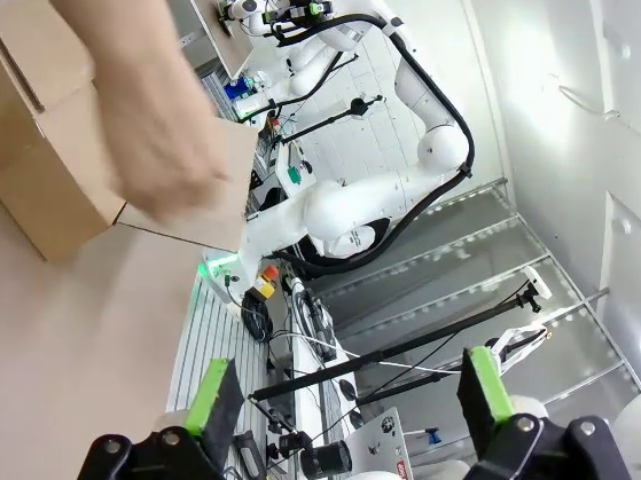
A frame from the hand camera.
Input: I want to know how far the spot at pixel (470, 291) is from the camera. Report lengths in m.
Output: 3.33 metres
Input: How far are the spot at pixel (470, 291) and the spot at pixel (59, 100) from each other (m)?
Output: 3.43 metres
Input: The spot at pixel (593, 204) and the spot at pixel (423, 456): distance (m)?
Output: 2.19 metres
